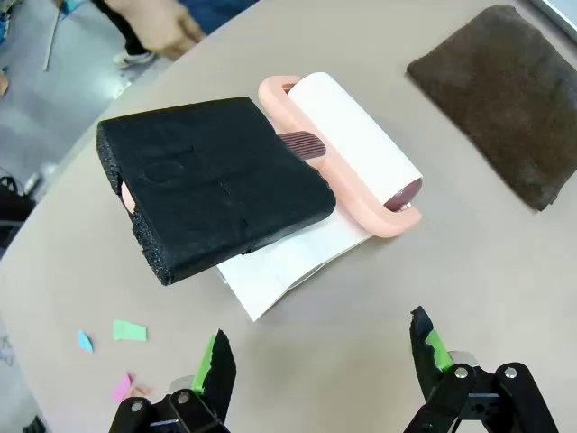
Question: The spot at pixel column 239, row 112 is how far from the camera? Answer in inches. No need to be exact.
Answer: About 6 in.

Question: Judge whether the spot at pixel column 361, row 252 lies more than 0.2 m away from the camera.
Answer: Yes.

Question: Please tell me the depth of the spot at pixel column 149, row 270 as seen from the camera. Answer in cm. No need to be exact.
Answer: About 27 cm.

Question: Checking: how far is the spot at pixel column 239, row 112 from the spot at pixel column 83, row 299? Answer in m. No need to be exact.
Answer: About 0.25 m.

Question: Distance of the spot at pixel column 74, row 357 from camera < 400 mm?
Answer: Yes.

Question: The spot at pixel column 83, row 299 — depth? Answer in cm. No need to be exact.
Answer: About 28 cm.

